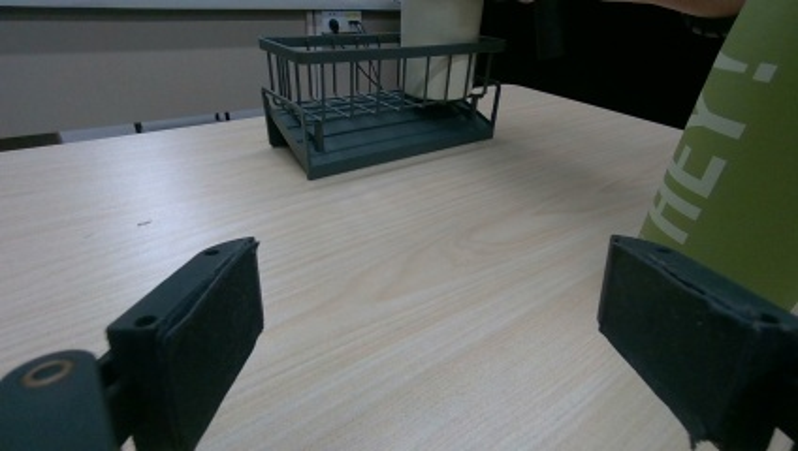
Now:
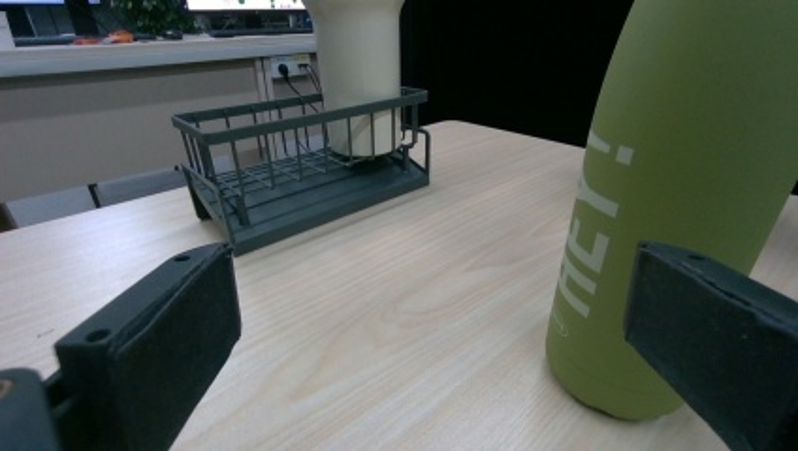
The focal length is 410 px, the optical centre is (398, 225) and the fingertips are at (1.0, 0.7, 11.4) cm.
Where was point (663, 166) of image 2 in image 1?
out of view
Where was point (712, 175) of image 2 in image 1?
out of view
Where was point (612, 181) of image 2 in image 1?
[743, 101]
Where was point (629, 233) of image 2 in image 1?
[752, 155]
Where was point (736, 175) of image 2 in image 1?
out of view
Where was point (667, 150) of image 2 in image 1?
out of view
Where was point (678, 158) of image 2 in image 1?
out of view
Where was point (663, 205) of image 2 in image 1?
out of view
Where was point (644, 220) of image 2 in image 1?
[773, 140]
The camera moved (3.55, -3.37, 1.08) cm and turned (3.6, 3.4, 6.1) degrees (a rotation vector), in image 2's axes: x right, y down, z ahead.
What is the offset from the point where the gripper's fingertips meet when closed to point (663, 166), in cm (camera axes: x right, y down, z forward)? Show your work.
Match in image 1: out of view, so can't triangulate
Estimated depth ≈ 14.0 cm
Right of the camera = (x - centre x) * depth / focal length = (663 - 398) * 14.0 / 410 = 9.0 cm
Down from the camera = (y - centre y) * depth / focal length = (166 - 225) * 14.0 / 410 = -2.0 cm
Offset = (right, down, depth) - fingertips = (9.0, -2.0, 14.0) - (1.0, 0.7, 11.4) = (8.0, -2.7, 2.6) cm
If I closed now, would that point be between the fingertips? no
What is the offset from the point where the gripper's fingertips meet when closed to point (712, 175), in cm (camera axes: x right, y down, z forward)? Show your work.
Match in image 1: out of view, so can't triangulate
Estimated depth ≈ 13.4 cm
Right of the camera ≈ 10.4 cm
Down from the camera ≈ -1.7 cm
Offset = (right, down, depth) - fingertips = (10.4, -1.7, 13.4) - (1.0, 0.7, 11.4) = (9.4, -2.4, 2.0) cm
If I closed now, would that point be between the fingertips? no
